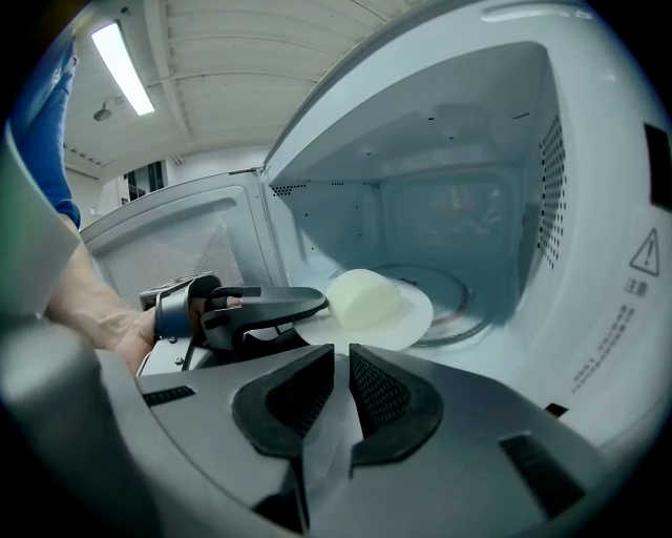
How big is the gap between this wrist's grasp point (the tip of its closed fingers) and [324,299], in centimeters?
4.5

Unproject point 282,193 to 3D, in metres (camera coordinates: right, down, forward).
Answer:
(-0.092, -0.120, 0.243)

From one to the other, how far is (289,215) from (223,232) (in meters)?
0.11

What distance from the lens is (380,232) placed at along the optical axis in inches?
16.13

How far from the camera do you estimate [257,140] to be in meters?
2.50

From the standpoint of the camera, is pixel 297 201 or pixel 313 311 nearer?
pixel 313 311

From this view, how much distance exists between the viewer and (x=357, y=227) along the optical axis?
0.37 meters

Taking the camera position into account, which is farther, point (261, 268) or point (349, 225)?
point (349, 225)

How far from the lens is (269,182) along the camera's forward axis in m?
0.22

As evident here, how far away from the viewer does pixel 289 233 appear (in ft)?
0.88

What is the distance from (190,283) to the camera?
0.372ft

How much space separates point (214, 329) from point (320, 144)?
17.9cm

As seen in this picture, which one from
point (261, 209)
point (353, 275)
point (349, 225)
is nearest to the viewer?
point (353, 275)

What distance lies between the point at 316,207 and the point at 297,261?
4.30 inches

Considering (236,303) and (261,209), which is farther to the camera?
(261,209)

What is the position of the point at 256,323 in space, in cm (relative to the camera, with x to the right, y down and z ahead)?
(-6.8, 4.7, 11.9)

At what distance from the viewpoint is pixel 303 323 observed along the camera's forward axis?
0.455 ft

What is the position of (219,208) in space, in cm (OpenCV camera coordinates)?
(-18.1, -8.8, 20.1)

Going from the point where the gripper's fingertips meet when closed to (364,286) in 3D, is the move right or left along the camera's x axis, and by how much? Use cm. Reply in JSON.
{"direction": "right", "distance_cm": 3.3}

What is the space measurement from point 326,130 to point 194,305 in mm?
175

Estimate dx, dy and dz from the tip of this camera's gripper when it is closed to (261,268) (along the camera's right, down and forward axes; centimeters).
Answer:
(-12.8, -4.9, 15.7)

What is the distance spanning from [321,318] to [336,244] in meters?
0.23

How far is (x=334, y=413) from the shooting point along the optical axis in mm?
119

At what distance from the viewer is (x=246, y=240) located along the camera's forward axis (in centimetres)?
23.9

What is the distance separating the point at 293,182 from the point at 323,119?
6.83 inches

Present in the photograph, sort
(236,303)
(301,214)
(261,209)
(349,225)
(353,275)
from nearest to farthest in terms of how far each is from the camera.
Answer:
(236,303), (353,275), (261,209), (301,214), (349,225)
